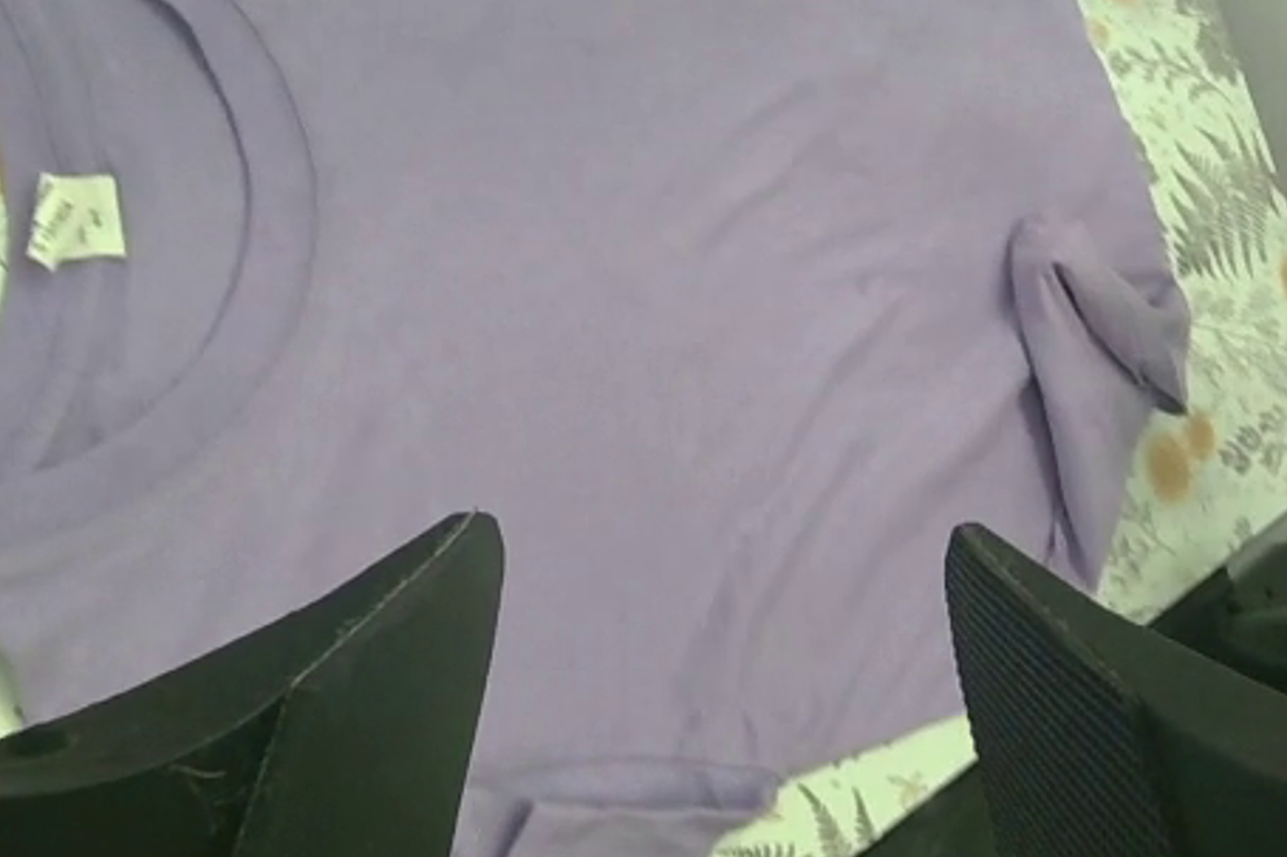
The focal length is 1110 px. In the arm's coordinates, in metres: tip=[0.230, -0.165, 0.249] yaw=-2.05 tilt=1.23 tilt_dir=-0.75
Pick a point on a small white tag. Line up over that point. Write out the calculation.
Small white tag: pixel (77, 222)
Going straight down, the gripper lands at: (261, 631)
Gap right in the image ~ -0.065 m
Gap up in the image ~ 0.110 m
Image right, in the arm's axes = (cos(yaw), sin(yaw)) = (cos(-2.05), sin(-2.05)) = (-0.461, -0.887)
Image up, in the arm's axes = (-sin(yaw), cos(yaw)) = (0.887, -0.461)
Move = gap right * image right + gap up * image up = -0.065 * (-0.461, -0.887) + 0.110 * (0.887, -0.461) = (0.128, 0.007) m
Goal = tip + move = (0.230, -0.165) + (0.128, 0.007) = (0.358, -0.158) m
Distance to move = sqrt(0.128**2 + 0.007**2) = 0.128 m
Lined up before the move (within 0.02 m)? 0.128 >= 0.02, so no
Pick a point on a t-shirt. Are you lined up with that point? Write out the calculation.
T-shirt: pixel (598, 114)
Going straight down, the gripper lands at: (261, 631)
Gap right in the image ~ 0.101 m
Gap up in the image ~ 0.200 m
Image right, in the arm's axes = (cos(yaw), sin(yaw)) = (cos(-2.05), sin(-2.05)) = (-0.461, -0.887)
Image up, in the arm's axes = (-sin(yaw), cos(yaw)) = (0.887, -0.461)
Move = gap right * image right + gap up * image up = 0.101 * (-0.461, -0.887) + 0.200 * (0.887, -0.461) = (0.131, -0.182) m
Goal = tip + move = (0.230, -0.165) + (0.131, -0.182) = (0.361, -0.347) m
Distance to move = sqrt(0.131**2 + (-0.182)**2) = 0.224 m
Lined up (within 0.02 m)? 0.224 >= 0.02, so no
